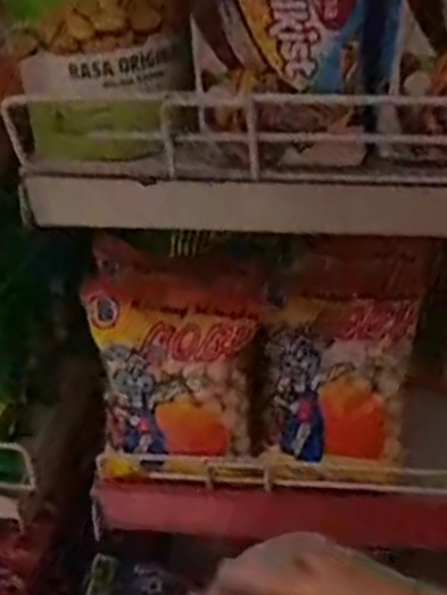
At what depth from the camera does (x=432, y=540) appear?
0.54m

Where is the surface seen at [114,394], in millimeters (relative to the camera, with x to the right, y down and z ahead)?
(-69, 61, 517)

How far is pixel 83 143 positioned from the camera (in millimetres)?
396

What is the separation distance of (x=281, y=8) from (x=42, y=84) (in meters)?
0.12

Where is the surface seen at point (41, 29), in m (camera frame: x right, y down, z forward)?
(-0.082, -0.121, 0.372)

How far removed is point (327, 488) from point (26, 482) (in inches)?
8.25

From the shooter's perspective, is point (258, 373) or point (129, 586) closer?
point (258, 373)

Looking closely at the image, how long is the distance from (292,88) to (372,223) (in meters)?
0.08

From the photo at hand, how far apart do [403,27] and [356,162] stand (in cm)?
6.5

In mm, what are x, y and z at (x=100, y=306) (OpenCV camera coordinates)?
(-74, 6, 494)

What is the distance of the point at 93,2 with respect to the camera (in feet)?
1.20

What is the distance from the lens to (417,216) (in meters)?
0.39

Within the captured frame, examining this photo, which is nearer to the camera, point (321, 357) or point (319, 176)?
point (319, 176)

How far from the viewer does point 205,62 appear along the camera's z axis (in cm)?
36.4

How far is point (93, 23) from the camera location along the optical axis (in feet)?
1.20

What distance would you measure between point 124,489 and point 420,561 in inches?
8.18

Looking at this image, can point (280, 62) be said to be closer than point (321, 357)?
Yes

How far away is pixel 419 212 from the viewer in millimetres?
388

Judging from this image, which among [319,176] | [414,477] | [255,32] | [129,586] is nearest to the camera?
[255,32]

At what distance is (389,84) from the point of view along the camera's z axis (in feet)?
1.15

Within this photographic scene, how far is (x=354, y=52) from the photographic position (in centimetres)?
34.3

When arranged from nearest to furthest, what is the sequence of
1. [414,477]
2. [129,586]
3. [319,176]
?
[319,176], [414,477], [129,586]

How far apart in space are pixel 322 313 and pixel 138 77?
8.45 inches
